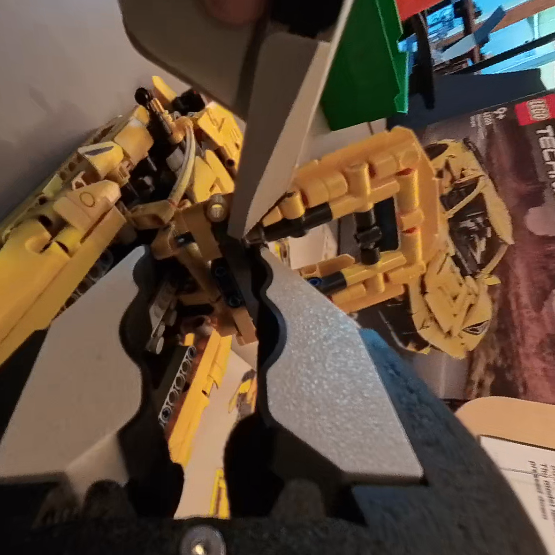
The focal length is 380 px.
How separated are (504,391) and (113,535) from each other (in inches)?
16.80

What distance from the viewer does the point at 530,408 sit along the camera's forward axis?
371mm

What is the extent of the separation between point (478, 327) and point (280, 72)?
0.409 m

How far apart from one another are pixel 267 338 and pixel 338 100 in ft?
1.790

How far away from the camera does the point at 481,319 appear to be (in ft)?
1.437

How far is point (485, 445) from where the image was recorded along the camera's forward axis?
1.135 ft

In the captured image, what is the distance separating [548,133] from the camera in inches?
20.18

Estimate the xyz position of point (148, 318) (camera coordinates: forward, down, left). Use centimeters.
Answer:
(10.0, 1.2, 3.7)

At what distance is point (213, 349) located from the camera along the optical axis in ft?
0.609

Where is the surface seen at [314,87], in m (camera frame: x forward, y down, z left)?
(0.096, -0.046, -0.007)

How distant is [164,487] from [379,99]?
55.8 cm

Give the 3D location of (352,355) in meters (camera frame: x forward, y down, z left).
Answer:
(0.089, 0.018, -0.015)

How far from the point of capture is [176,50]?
98 millimetres

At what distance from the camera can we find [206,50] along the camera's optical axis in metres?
0.098

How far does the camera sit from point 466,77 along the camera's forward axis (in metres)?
1.522

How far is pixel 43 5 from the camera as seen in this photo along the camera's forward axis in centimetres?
17.9
